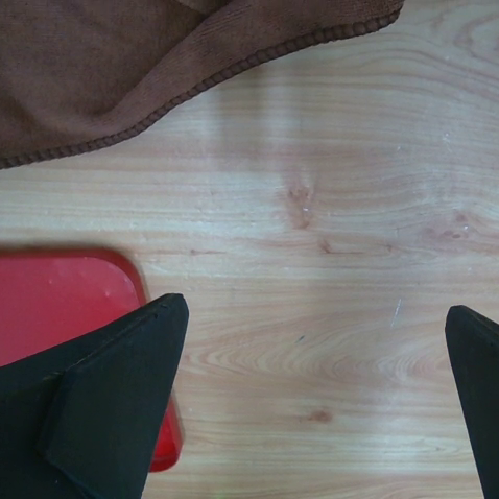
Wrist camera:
fingertip approach offset of the brown cloth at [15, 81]: 111 mm
L/R of the brown cloth w.r.t. gripper: Left
